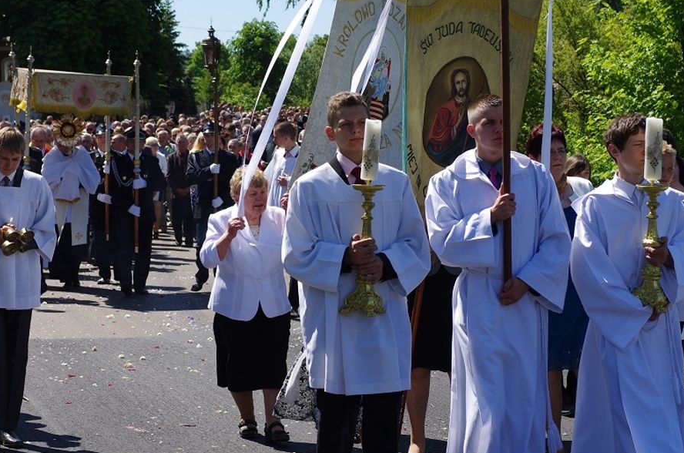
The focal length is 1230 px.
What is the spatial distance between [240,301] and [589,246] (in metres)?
2.75

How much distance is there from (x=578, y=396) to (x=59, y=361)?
20.0ft

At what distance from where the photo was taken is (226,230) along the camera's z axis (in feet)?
27.3

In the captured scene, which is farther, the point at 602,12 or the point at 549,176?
the point at 602,12

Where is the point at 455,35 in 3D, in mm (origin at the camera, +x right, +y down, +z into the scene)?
(751, -1266, 8114)

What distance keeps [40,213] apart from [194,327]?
17.7ft

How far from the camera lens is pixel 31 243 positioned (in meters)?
8.18

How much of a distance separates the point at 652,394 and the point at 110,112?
12705 mm

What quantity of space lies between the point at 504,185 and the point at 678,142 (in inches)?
326

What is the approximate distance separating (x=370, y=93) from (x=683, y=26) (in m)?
6.73

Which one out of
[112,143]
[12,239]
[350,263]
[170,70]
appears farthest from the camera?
[170,70]

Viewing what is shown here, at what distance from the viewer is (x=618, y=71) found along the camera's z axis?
1438 centimetres

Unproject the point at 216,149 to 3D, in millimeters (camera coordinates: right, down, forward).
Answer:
(-1831, -1121, 17919)

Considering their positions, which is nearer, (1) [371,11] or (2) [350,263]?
(2) [350,263]

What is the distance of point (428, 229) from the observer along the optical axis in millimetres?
6507

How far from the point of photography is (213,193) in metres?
18.0

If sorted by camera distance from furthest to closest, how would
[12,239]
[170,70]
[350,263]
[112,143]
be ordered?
[170,70] → [112,143] → [12,239] → [350,263]

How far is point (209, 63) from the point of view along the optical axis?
21.8 meters

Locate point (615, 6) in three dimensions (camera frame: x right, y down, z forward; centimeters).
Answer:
(1130, -907, 5068)

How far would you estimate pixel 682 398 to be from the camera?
21.1ft

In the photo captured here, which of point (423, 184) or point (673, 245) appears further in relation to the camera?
point (423, 184)

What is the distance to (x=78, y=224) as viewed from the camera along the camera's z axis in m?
17.0

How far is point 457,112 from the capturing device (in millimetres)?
8269
